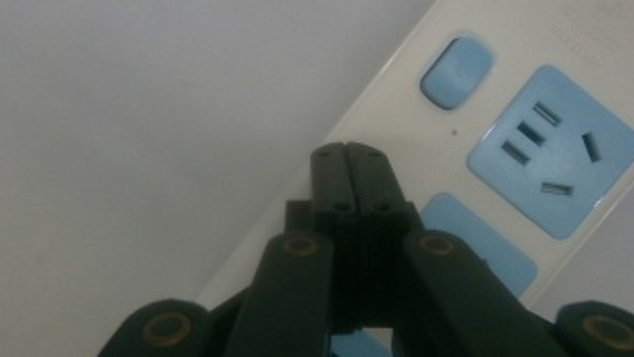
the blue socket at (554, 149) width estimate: 3 cm.
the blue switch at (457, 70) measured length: 2 cm.
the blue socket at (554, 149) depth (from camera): 11 cm.
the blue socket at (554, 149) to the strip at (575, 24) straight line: 3 cm.
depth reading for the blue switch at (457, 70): 11 cm.
